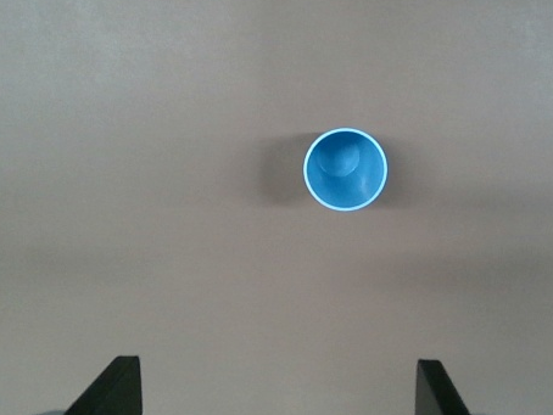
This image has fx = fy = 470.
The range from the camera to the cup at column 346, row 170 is 54 cm.
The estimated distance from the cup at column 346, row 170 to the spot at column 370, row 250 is 10 cm.
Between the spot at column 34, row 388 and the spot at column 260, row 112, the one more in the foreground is the spot at column 260, row 112.
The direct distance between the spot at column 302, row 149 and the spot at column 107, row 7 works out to 26 cm.
